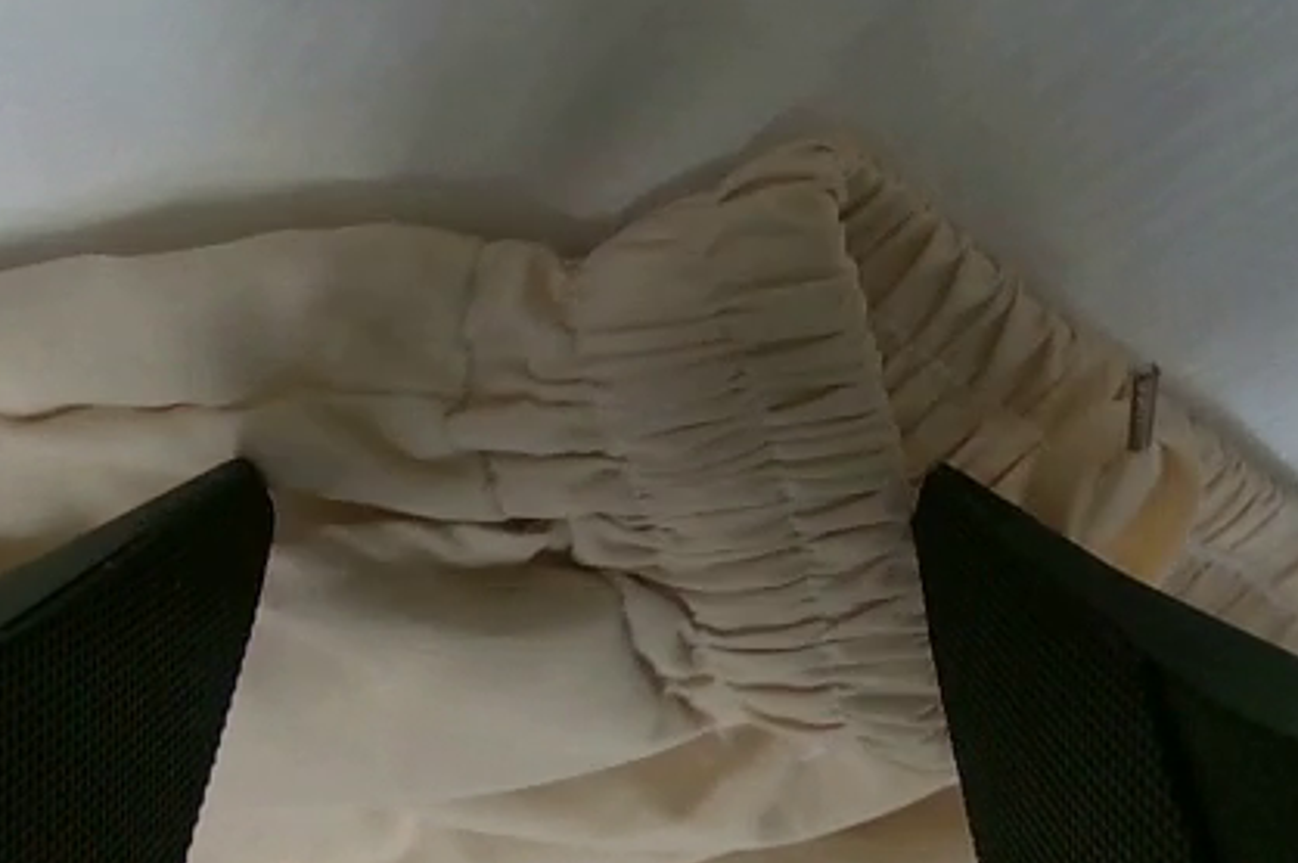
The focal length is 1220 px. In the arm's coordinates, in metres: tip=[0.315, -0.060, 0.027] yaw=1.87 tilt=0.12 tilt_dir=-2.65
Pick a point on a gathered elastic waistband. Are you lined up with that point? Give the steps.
Gathered elastic waistband: pixel (734, 436)
Going straight down, the gripper lands at: (589, 492)
Gap right in the picture ≈ 0.017 m
Gap up in the picture ≈ 0.011 m
Picture right, in the arm's axes = (cos(yaw), sin(yaw)) = (cos(1.87), sin(1.87)) = (-0.295, 0.956)
Picture up, in the arm's axes = (-sin(yaw), cos(yaw)) = (-0.956, -0.295)
Move = gap right × picture right + gap up × picture up = 0.017 × (-0.295, 0.956) + 0.011 × (-0.956, -0.295) = (-0.016, 0.013) m
Goal = tip + move = (0.315, -0.060) + (-0.016, 0.013) = (0.299, -0.047) m
Distance to move = √((-0.016)² + 0.013²) = 0.021 m
Lined up (within 0.02 m)? 0.021 ≥ 0.02, so no
